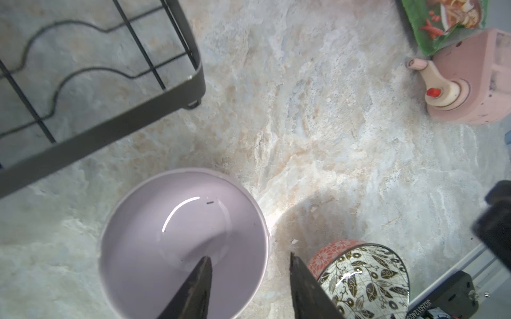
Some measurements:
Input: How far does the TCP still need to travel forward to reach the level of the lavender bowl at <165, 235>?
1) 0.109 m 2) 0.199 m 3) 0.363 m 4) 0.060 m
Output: 4) 0.060 m
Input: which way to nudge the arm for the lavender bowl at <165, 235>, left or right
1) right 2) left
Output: 2) left
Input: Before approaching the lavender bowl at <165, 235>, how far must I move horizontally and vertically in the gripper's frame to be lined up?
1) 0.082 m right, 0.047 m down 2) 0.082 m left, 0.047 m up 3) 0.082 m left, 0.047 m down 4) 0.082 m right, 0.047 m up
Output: 3) 0.082 m left, 0.047 m down
